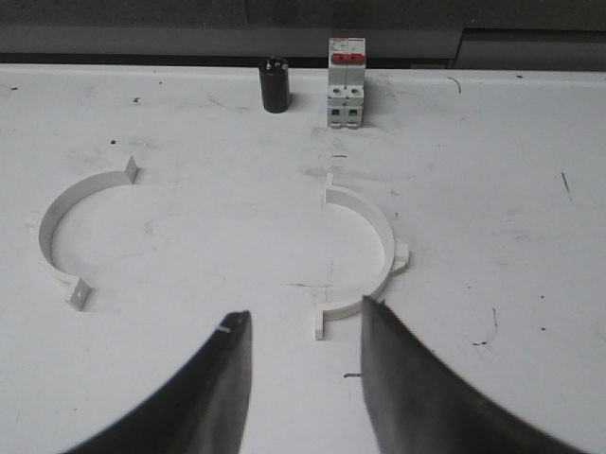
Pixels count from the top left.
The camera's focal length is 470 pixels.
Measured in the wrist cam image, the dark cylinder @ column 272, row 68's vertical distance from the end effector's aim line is 4.5 centimetres up.
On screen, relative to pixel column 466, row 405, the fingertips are higher.
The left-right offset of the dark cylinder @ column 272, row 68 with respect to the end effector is 3.3 centimetres left.
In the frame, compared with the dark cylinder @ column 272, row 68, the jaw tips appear lower.
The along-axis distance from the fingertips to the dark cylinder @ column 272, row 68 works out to 38.6 centimetres.
